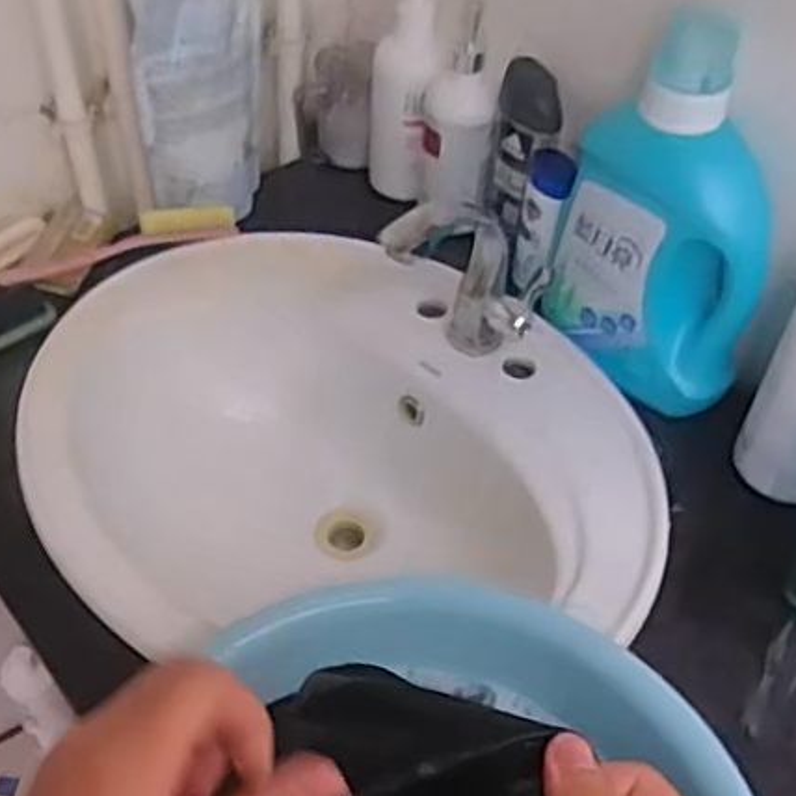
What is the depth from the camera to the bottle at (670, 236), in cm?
76.6
